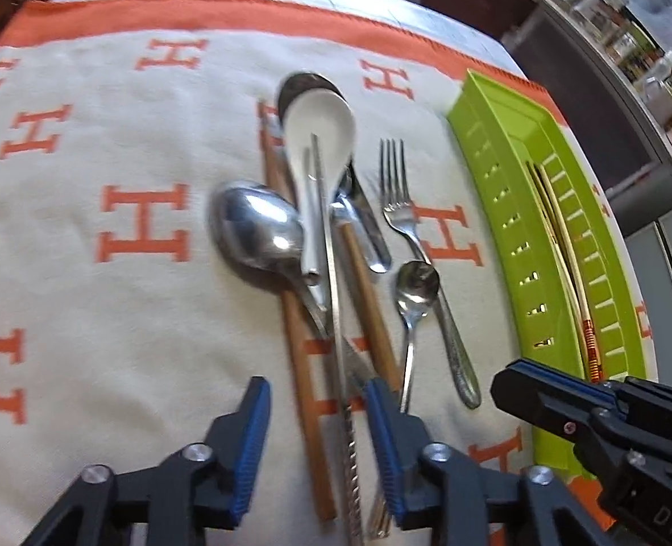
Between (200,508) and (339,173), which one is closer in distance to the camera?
(200,508)

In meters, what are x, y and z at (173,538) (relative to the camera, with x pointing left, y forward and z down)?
(0.030, 0.046, 0.049)

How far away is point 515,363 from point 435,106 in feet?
0.73

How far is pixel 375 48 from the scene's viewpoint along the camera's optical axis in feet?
0.89

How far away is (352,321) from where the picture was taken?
0.16 m

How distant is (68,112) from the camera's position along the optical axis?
0.502 feet

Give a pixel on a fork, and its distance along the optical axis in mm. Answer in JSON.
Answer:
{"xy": [399, 200], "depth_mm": 201}

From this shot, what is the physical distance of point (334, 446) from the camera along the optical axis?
5.42 inches

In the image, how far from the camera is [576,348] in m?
0.15

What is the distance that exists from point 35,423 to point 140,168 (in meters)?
0.14

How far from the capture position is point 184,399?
12.5 centimetres

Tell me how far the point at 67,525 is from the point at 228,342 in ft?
0.34

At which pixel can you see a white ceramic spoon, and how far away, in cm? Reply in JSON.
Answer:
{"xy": [320, 121], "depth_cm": 17.9}

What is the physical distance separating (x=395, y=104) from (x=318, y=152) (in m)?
0.11

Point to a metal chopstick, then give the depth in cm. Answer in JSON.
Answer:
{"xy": [334, 303], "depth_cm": 15.2}

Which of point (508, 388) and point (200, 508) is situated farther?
point (508, 388)

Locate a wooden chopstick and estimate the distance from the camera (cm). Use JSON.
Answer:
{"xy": [301, 377], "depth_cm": 14.3}

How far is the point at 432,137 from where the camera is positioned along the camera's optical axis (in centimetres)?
24.1

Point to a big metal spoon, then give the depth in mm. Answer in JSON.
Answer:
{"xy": [254, 230], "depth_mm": 156}

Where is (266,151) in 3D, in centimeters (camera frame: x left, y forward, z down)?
(3.8, 18.5, -6.8)

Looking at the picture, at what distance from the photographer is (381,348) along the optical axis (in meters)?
0.16

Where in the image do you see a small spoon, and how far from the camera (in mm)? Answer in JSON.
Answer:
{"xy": [416, 288], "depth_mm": 174}

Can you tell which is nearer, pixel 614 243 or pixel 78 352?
pixel 78 352
